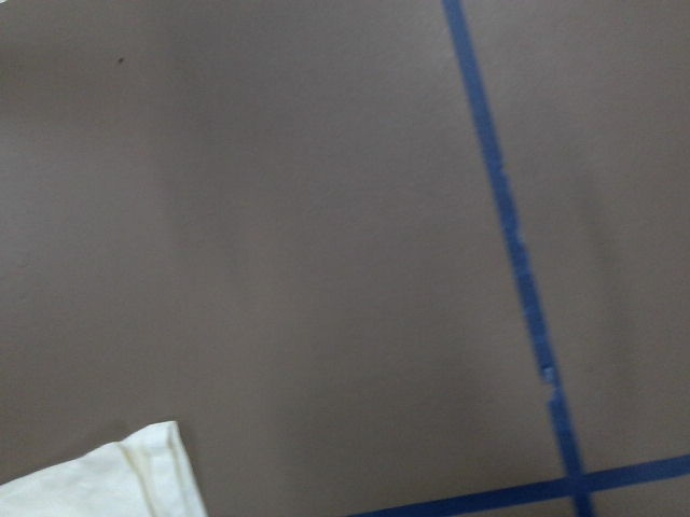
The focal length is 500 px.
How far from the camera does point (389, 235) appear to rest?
0.961 feet

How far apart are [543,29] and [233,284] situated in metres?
0.23

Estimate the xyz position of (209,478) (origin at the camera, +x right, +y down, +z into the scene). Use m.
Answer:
(-0.085, 0.138, 0.309)

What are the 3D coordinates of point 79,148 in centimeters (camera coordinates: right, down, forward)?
(-18.3, -7.5, 34.2)

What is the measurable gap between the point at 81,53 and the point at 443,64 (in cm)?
24.8

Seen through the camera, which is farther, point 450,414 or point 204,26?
point 204,26

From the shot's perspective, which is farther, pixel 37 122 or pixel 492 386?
pixel 37 122

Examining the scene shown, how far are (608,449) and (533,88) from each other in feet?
0.66

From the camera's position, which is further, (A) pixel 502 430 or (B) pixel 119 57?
(B) pixel 119 57

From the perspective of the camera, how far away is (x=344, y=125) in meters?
0.30

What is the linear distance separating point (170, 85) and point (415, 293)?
0.21 m

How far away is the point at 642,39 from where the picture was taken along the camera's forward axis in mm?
268

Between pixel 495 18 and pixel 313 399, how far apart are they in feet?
0.81

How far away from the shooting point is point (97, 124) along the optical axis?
339 millimetres

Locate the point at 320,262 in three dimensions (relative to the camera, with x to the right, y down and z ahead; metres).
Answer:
(-0.015, 0.003, 0.301)

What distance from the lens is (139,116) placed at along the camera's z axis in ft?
1.09

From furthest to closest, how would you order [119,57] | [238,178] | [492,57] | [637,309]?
[119,57], [238,178], [492,57], [637,309]

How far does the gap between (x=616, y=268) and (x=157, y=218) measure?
10.86 inches

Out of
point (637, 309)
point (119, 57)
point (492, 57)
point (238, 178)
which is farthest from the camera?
point (119, 57)

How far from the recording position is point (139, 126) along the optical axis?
0.33 metres

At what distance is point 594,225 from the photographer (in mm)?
269

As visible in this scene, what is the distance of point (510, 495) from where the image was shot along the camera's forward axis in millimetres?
272

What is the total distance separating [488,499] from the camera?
10.79 inches
